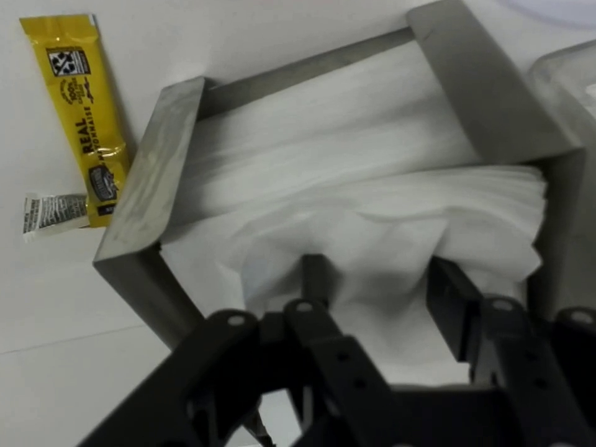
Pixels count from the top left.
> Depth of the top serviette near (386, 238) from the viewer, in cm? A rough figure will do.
Maybe 15 cm.
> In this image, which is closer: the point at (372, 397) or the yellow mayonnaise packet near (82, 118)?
The point at (372, 397) is the nearer one.
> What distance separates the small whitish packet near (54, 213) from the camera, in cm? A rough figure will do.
Somewhere near 24 cm.
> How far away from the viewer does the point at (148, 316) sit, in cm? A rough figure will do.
That's 16 cm.
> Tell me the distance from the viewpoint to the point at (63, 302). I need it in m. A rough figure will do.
0.32 m from the camera.
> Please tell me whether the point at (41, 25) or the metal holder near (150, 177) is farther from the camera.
Looks like the point at (41, 25).
